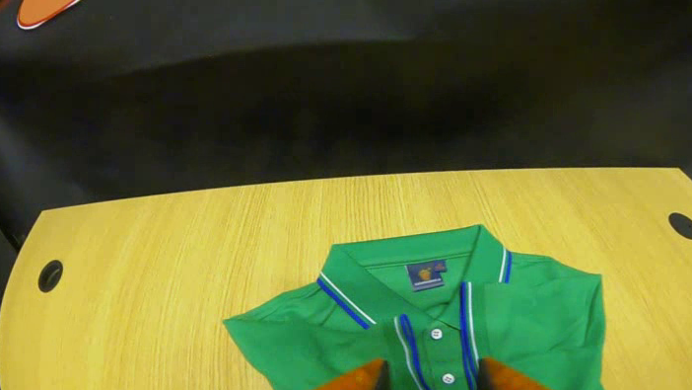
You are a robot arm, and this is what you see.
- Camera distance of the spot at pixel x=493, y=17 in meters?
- Around 0.249 m
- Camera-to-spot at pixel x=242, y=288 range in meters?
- Around 0.259 m
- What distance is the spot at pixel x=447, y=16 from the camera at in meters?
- Around 0.255 m
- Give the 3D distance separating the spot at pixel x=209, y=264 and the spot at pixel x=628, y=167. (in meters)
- Around 0.601 m
